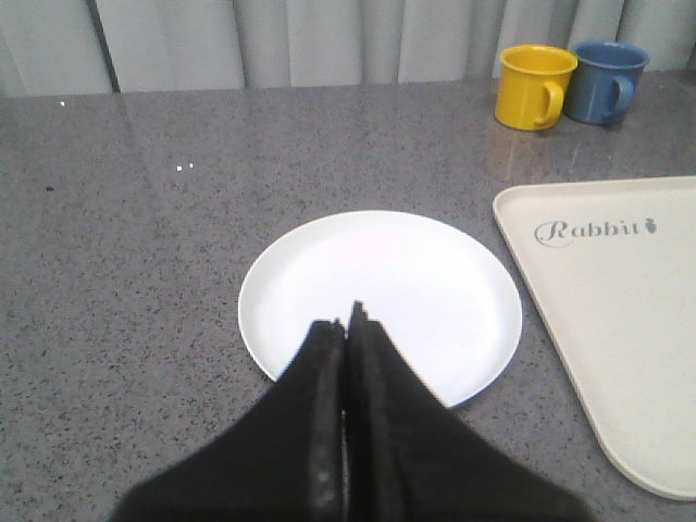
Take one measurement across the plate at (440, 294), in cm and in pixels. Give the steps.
Physical size ≈ 18.4 cm
Edge pixels: (243, 281), (521, 324)
Apparent size = √((521 - 243)² + (324 - 281)²) = 281 px
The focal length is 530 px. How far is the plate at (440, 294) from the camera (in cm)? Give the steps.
Depth = focal length × physical size / apparent size = 530 × 18.4 / 281 = 34.7 cm
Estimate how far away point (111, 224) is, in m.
0.453
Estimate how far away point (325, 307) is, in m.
0.371
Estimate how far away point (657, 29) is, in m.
0.656
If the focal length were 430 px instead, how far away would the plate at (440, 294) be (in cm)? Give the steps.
Depth = focal length × physical size / apparent size = 430 × 18.4 / 281 = 28.2 cm
